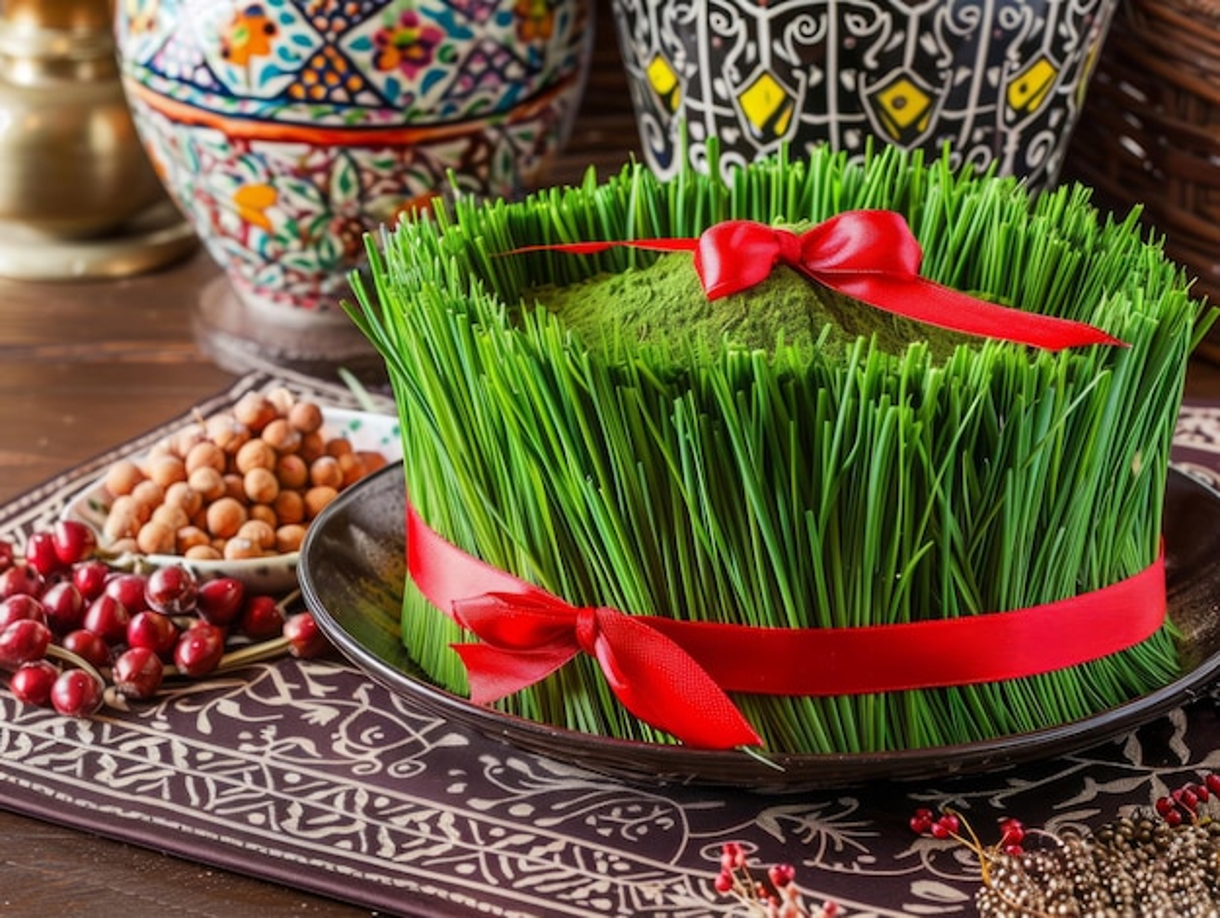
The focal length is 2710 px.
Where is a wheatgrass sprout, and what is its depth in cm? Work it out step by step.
Location: (788, 437)
Edges: (396, 396), (1162, 472)
Span in the image = sqrt((1162 - 396)^2 + (472 - 396)^2) = 770 px
True span: about 17.8 cm
Depth = focal length * true span / span in the image = 2710 * 17.8 / 770 = 62.6 cm
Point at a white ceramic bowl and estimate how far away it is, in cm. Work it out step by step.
Location: (250, 568)
Edges: (117, 560), (398, 447)
Span in the image = sqrt((398 - 117)^2 + (560 - 447)^2) = 303 px
True span: about 8.7 cm
Depth = focal length * true span / span in the image = 2710 * 8.7 / 303 = 77.8 cm
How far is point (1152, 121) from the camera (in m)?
0.938
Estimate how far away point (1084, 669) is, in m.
0.648
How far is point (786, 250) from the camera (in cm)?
65.7
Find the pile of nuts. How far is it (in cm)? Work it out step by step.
Location: (232, 482)
Edges: (104, 525), (379, 453)
Span in the image = sqrt((379 - 104)^2 + (525 - 453)^2) = 284 px
True span: about 8.2 cm
Depth = focal length * true span / span in the image = 2710 * 8.2 / 284 = 78.2 cm
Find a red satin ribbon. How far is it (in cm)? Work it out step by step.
Location: (753, 655)
Edges: (425, 597), (1144, 638)
Span in the image = sqrt((1144 - 425)^2 + (638 - 597)^2) = 720 px
True span: about 16.6 cm
Depth = focal length * true span / span in the image = 2710 * 16.6 / 720 = 62.5 cm
